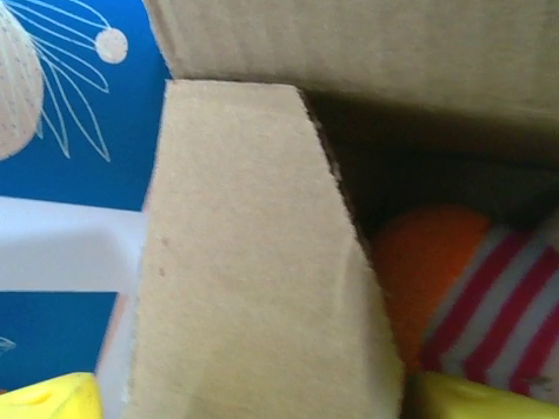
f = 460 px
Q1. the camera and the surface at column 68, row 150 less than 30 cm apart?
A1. no

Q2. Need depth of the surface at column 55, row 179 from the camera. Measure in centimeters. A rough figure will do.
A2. 51 cm

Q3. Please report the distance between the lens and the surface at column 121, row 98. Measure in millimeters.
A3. 516 mm

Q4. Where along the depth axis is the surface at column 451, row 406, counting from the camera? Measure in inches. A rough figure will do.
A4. 3 in

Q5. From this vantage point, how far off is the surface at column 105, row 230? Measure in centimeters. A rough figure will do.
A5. 57 cm

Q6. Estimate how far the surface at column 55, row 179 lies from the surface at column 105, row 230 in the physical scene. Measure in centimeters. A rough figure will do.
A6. 9 cm

